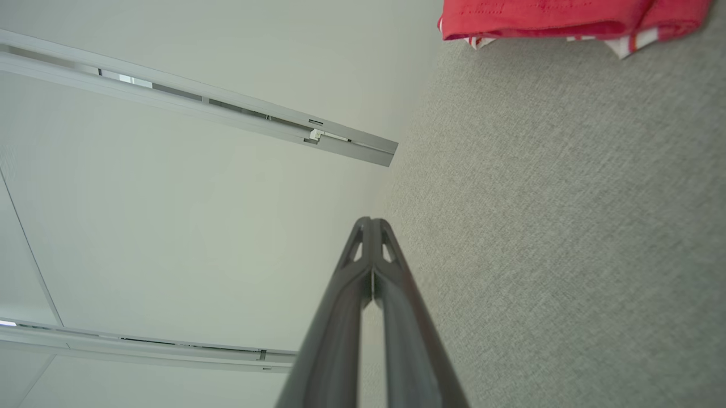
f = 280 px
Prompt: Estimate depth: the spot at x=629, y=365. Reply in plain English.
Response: The spot at x=629, y=365 appears at a camera distance of 11.0 centimeters.

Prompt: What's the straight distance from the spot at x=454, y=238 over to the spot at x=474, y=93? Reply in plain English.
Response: The spot at x=474, y=93 lies at a distance from the spot at x=454, y=238 of about 12.7 centimeters.

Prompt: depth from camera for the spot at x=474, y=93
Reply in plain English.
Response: The range from the camera to the spot at x=474, y=93 is 24.2 centimeters.

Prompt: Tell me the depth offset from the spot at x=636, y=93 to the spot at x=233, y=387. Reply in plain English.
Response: Along the optical axis, the spot at x=233, y=387 is offset behind the spot at x=636, y=93 by 96.8 centimeters.

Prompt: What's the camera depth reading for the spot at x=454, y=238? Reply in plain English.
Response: The image puts the spot at x=454, y=238 at a depth of 22.6 centimeters.

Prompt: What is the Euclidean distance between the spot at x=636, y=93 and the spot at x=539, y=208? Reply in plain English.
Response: Going straight from the spot at x=636, y=93 to the spot at x=539, y=208 covers 6.9 centimeters.

